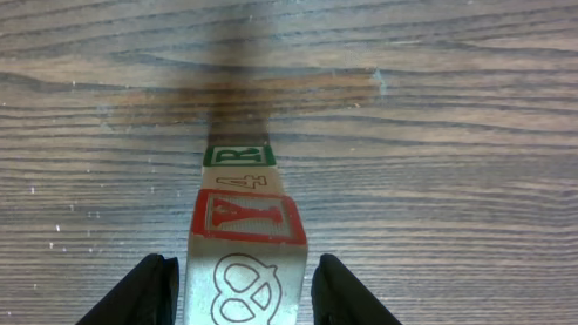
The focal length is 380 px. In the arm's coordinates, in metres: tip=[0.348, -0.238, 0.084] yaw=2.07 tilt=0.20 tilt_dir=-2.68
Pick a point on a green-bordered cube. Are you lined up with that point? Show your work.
Green-bordered cube: at (237, 156)
Where the gripper would land: (229, 276)
Error right in the picture ≈ 0.003 m
Error up in the picture ≈ 0.010 m
Picture right, in the arm's axes = (cos(yaw), sin(yaw)) = (cos(2.07), sin(2.07)) = (-0.479, 0.878)
Picture up, in the arm's axes = (-sin(yaw), cos(yaw)) = (-0.878, -0.479)
Move = error right * picture right + error up * picture up = 0.003 * (-0.479, 0.878) + 0.010 * (-0.878, -0.479) = (-0.010, -0.002) m
Goal = tip + move = (0.348, -0.238) + (-0.010, -0.002) = (0.338, -0.240) m
Length of the move = sqrt((-0.010)^2 + (-0.002)^2) = 0.010 m
Lined up (within 0.02 m)? 0.010 < 0.02, so yes
